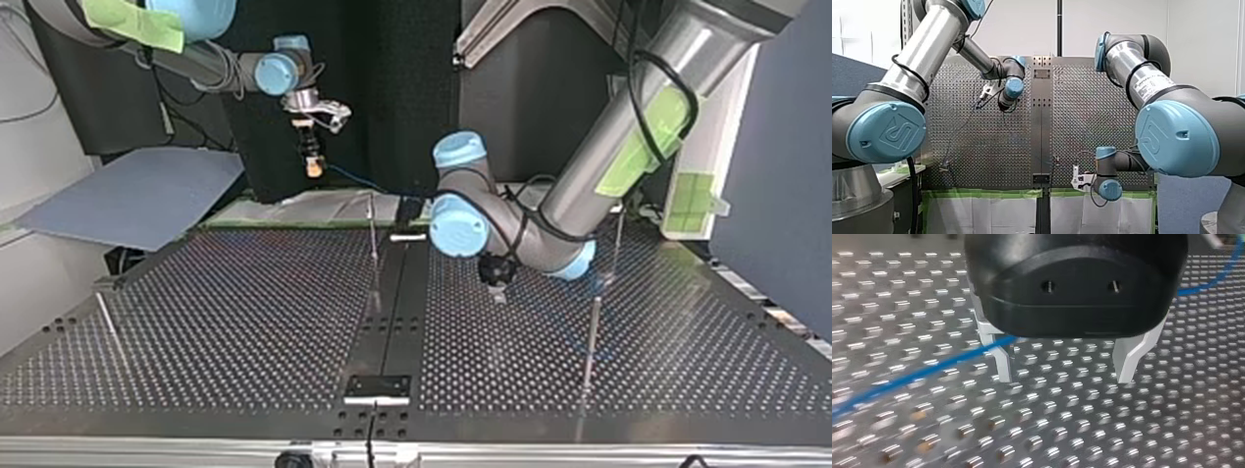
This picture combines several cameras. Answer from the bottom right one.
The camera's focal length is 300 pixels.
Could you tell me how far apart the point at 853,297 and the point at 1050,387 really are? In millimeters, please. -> 148mm.
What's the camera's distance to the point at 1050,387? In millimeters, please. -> 220mm.
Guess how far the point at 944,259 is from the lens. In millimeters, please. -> 251mm.
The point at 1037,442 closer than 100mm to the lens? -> No.
